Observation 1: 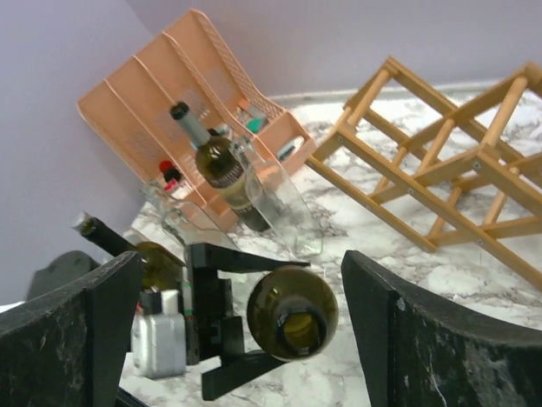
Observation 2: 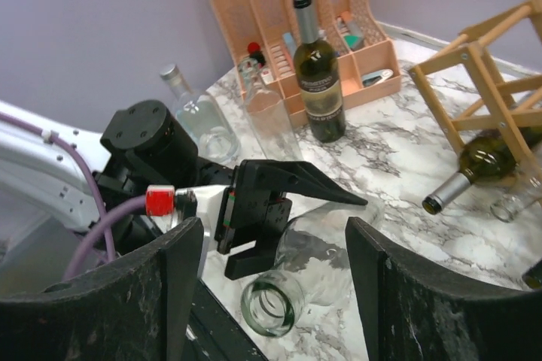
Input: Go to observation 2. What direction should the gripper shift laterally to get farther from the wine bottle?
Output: Left.
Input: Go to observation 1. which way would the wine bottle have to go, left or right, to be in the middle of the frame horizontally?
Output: Right.
